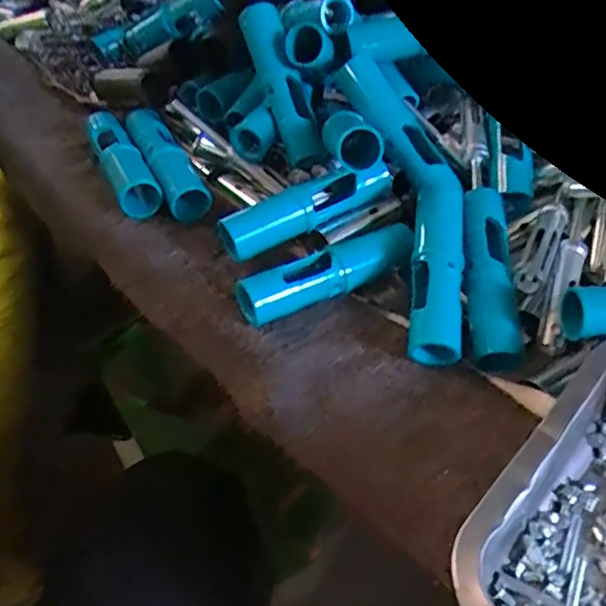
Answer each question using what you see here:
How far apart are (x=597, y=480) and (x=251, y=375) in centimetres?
19.4

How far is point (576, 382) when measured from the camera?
297mm

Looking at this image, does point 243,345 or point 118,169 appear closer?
point 243,345

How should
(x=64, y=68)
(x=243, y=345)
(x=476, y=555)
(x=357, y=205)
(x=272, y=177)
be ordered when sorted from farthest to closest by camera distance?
(x=64, y=68) > (x=272, y=177) > (x=357, y=205) > (x=243, y=345) > (x=476, y=555)

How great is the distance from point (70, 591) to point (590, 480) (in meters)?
0.439

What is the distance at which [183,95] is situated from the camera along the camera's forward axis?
1.706 ft

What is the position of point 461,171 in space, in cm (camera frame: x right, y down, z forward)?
(11.4, -9.5, 43.9)

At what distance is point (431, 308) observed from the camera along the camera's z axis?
1.136ft

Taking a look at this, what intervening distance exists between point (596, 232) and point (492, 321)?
0.117m

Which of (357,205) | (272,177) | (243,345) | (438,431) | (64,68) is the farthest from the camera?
(64,68)

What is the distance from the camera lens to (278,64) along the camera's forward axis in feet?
1.442

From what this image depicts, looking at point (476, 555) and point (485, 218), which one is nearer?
point (476, 555)

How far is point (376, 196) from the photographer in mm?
429

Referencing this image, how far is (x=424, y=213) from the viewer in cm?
38.8

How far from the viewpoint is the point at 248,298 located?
1.182 ft

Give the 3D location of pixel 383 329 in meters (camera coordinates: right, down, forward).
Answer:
(0.049, 0.016, 0.373)

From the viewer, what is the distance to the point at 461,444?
32.3 centimetres

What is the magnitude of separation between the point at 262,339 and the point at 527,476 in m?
0.164

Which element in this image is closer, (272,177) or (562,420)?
(562,420)

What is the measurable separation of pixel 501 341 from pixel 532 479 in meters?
0.100

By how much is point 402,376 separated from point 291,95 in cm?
22.1

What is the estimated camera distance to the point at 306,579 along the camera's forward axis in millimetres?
856

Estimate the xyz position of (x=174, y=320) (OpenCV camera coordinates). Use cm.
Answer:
(-8.5, 1.1, 40.6)
